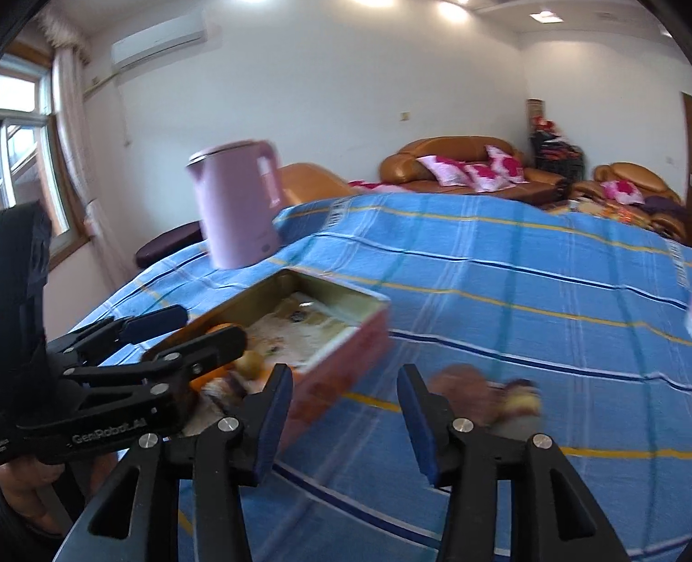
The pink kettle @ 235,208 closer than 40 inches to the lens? yes
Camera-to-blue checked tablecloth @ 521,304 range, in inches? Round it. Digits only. 10
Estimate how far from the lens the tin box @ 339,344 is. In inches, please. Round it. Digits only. 7
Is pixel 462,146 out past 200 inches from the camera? no
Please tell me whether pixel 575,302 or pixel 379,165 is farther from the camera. pixel 379,165
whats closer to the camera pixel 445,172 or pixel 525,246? pixel 525,246
